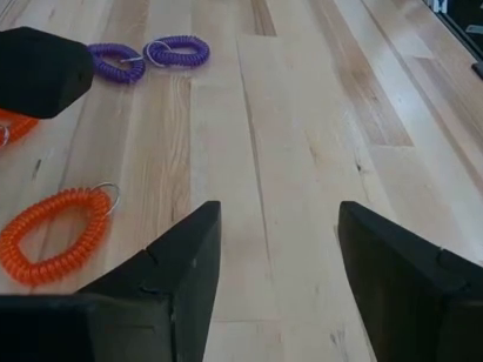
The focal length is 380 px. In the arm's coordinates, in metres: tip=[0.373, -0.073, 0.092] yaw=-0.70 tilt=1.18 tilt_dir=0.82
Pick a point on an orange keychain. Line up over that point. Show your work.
Orange keychain: at (52, 234)
Spot straight below the gripper: (245, 359)
Offset right in the picture ≈ -0.109 m
Offset up in the picture ≈ 0.057 m
Picture right, in the arm's axes = (cos(yaw), sin(yaw)) = (cos(-0.70), sin(-0.70)) = (0.765, -0.644)
Picture up, in the arm's axes = (-sin(yaw), cos(yaw)) = (0.644, 0.765)
Move = offset right × picture right + offset up × picture up = -0.109 × (0.765, -0.644) + 0.057 × (0.644, 0.765) = (-0.047, 0.114) m
New position = tip + move = (0.373, -0.073) + (-0.047, 0.114) = (0.326, 0.041) m
Length of the move = √((-0.047)² + 0.114²) = 0.123 m
Lined up already (within 0.02 m)? 0.123 ≥ 0.02, so no
